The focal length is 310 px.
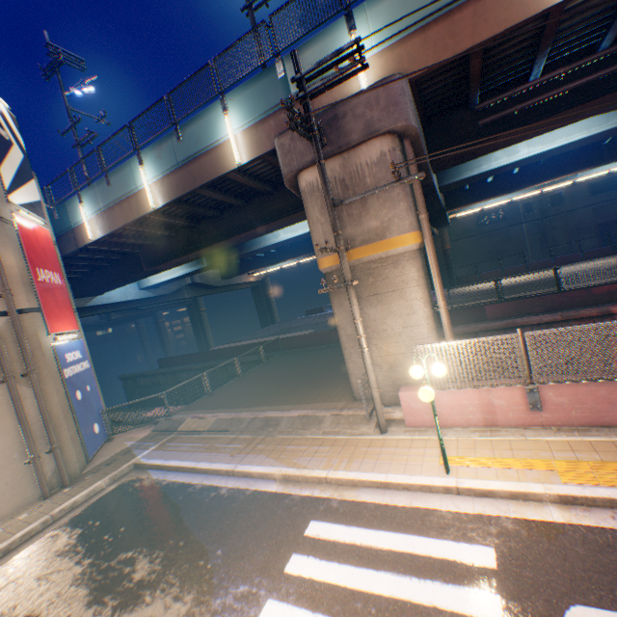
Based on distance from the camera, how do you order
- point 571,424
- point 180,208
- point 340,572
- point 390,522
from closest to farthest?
point 340,572, point 390,522, point 571,424, point 180,208

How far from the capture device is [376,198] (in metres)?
8.98

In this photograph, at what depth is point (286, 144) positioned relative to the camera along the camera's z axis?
980 centimetres

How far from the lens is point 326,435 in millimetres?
8977

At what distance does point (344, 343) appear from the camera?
10289 mm

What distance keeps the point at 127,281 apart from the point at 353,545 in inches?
910

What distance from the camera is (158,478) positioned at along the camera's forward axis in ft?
30.4

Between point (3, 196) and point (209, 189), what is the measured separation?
686 centimetres

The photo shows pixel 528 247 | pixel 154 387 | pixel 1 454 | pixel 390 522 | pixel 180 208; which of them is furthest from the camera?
pixel 528 247

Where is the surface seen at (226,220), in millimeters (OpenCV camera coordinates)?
(-4421, -4731, 16547)

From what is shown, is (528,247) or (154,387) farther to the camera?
(528,247)

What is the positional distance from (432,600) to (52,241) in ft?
54.1

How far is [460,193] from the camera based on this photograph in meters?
26.0

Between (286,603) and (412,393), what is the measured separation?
5056 mm

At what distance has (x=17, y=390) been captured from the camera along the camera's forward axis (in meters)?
9.16

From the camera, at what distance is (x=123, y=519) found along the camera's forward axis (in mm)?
7699

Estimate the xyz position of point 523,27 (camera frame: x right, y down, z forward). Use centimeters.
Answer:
(573, -747, 820)

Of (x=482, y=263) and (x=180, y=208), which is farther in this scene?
(x=482, y=263)

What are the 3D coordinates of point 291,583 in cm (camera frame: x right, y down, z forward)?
(-27, 438, 491)

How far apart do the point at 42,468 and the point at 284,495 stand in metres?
7.84

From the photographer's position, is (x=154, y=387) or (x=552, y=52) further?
(x=154, y=387)

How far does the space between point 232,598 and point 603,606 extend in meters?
4.98

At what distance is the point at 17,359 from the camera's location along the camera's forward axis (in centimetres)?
957
